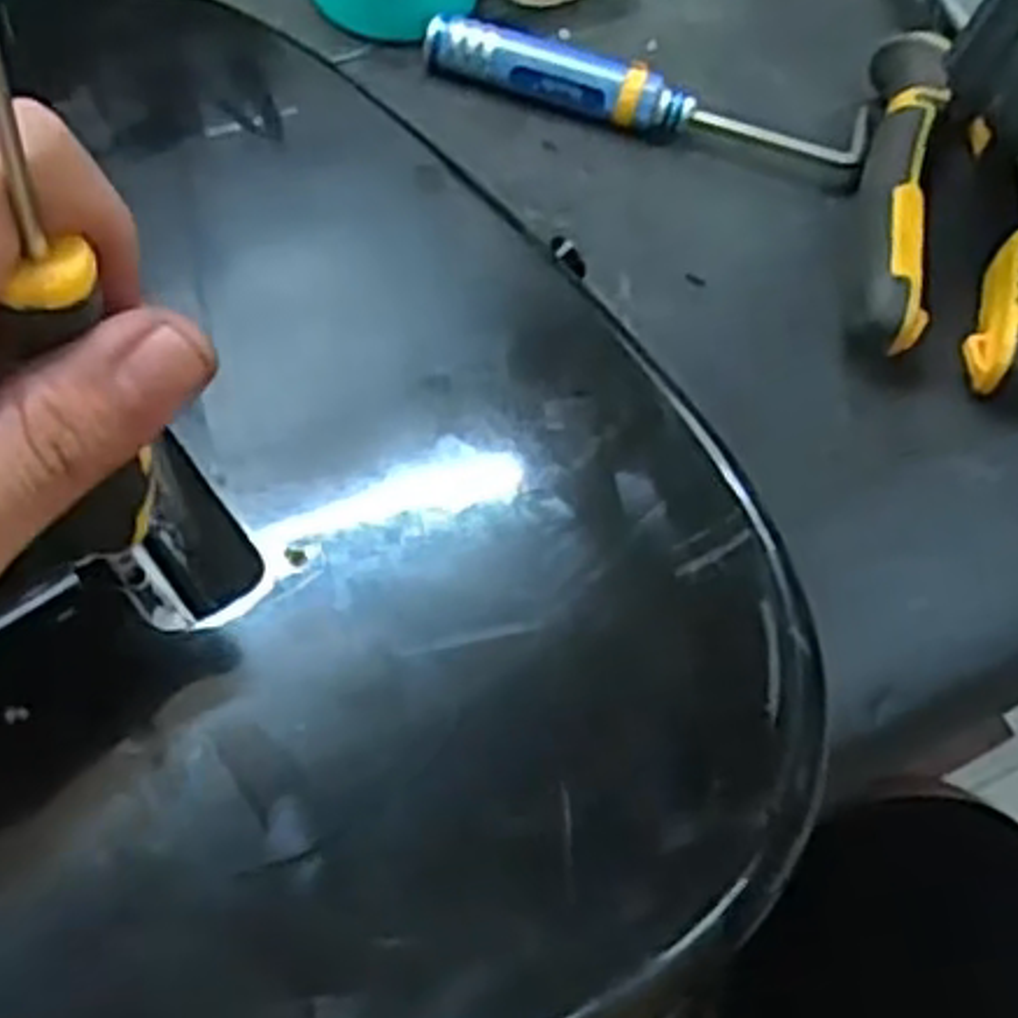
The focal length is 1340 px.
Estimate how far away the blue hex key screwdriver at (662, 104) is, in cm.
43.8
